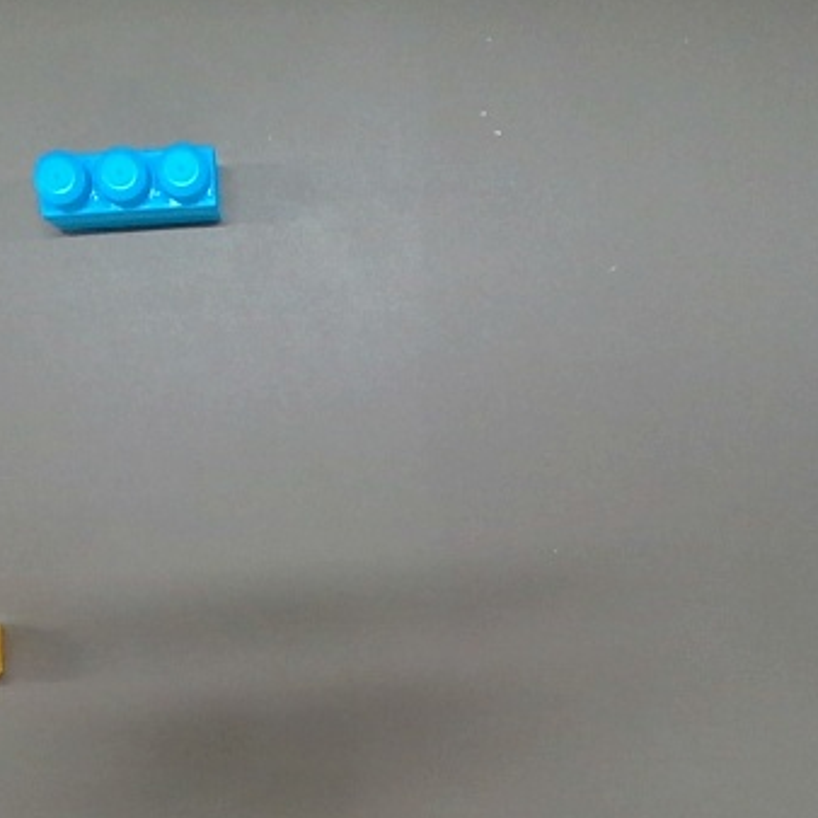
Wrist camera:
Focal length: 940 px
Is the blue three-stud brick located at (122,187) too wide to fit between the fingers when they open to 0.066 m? no
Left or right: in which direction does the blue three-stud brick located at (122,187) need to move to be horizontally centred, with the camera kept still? right
